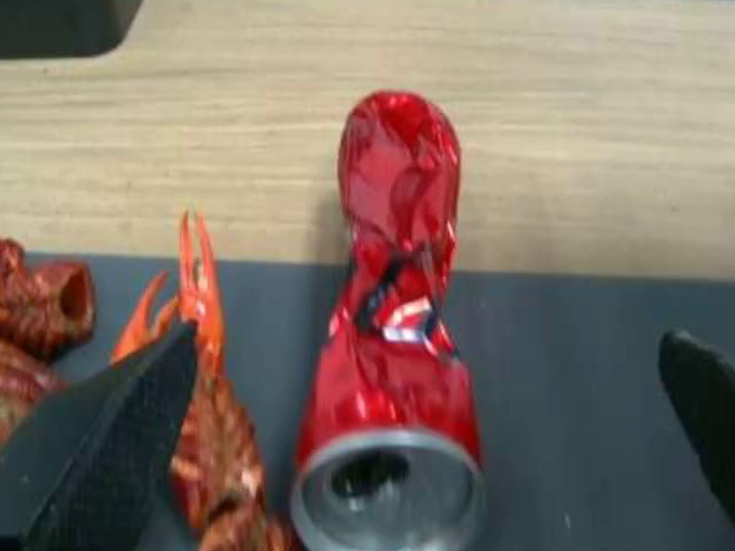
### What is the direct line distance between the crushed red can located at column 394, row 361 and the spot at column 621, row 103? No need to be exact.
~253 mm

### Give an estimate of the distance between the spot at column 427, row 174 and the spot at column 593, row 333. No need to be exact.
~87 mm

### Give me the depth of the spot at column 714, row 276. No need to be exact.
~247 mm

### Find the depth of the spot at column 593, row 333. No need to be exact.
~228 mm

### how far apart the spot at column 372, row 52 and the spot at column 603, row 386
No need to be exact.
~238 mm

